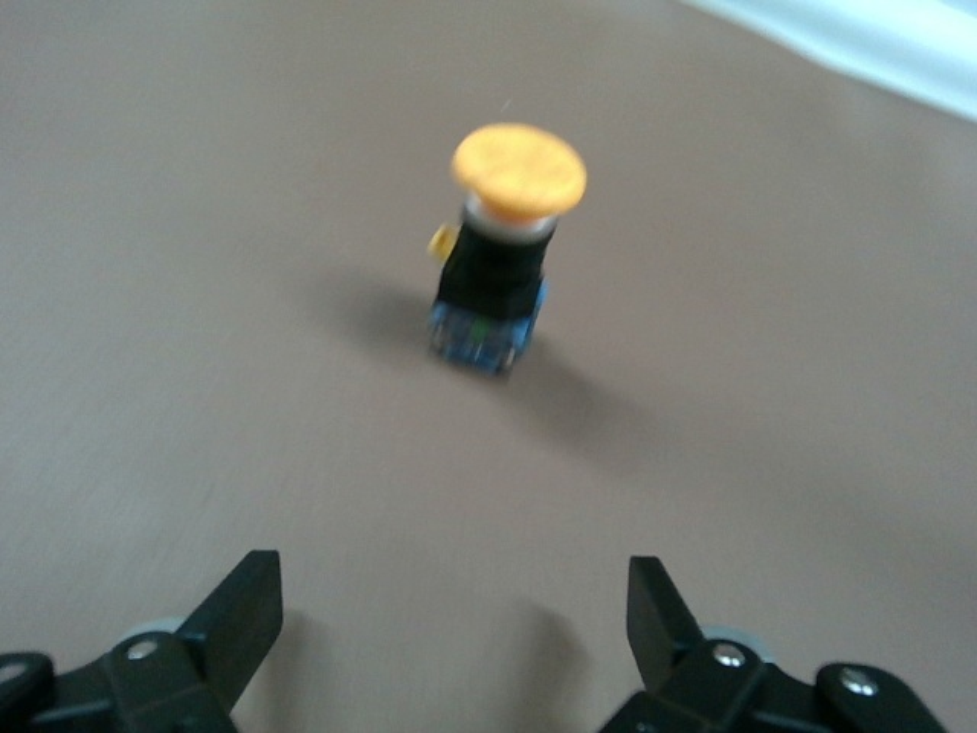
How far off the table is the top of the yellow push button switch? 7.8 centimeters
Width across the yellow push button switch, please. 3.8 centimeters
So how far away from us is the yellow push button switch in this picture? 16.4 centimeters
